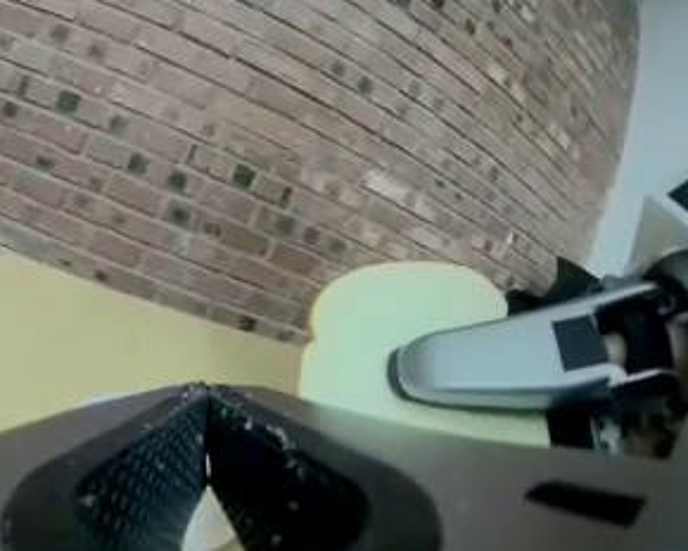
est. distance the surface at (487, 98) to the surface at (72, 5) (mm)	1026
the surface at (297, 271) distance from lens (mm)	824
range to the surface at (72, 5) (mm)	414
